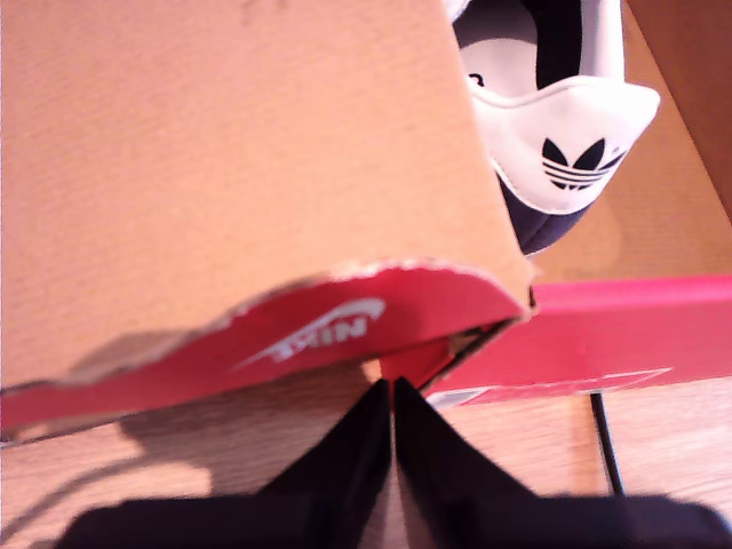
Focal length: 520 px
Input: how much farther is point (507,40) compared to point (76,491)
In cm, please. Roughly is fine. Number only.
Output: 6
Input: Which is the more faraway one, point (577,463) or point (150,463)?
Output: point (577,463)
Input: In terms of depth, which comes first from the camera: point (415,443) or point (496,44)?
Output: point (415,443)
Input: Please compute the straight-line distance between point (76,491) and point (658,261). In cm, please. Roughly is fine. Number only.
Output: 26
